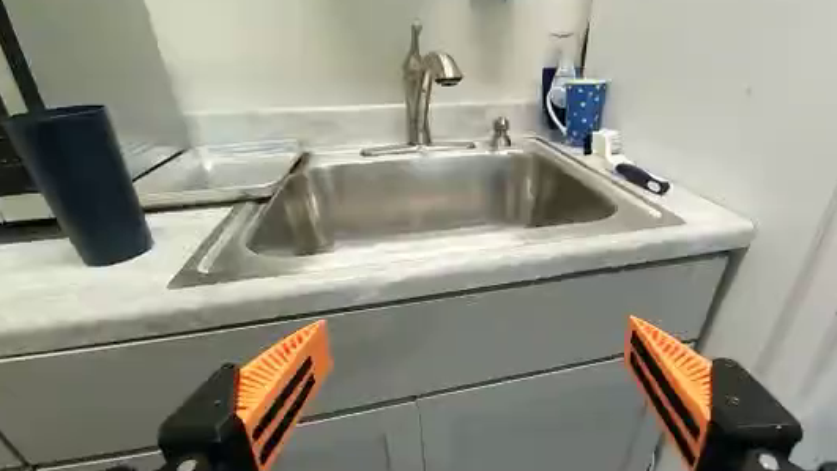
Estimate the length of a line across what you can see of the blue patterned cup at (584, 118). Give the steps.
Real span ≈ 14.0 cm
Edge pixels: (582, 145), (587, 79)
Span in pixels = √((587 - 582)² + (145 - 79)²) = 66 px
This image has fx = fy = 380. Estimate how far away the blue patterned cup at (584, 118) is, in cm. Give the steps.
Distance = focal length · real span / span in pixels = 380 · 14.0 / 66 = 80.6 cm
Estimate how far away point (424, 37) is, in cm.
86.2
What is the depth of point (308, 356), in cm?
16.1
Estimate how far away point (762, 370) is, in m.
0.534
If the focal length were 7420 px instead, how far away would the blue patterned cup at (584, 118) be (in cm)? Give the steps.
Distance = focal length · real span / span in pixels = 7420 · 14.0 / 66 = 1573.9 cm
